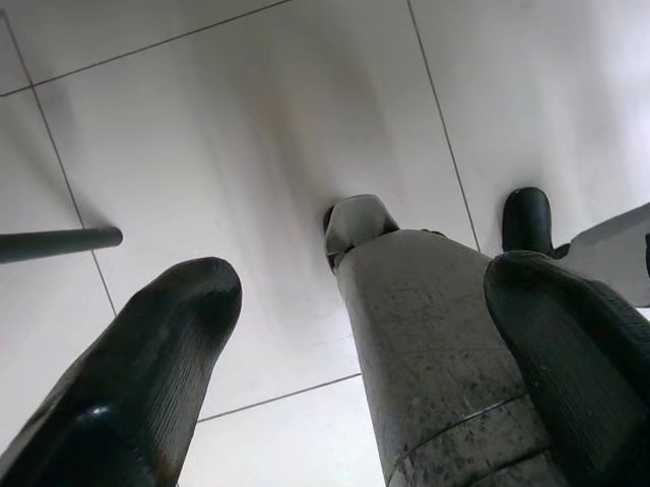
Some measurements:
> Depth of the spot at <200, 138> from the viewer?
23 in.
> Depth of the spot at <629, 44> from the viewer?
22 in.
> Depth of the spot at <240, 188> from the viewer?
23 in.
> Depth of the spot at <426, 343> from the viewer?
4 in.
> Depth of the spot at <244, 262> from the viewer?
24 in.
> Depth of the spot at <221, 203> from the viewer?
23 in.
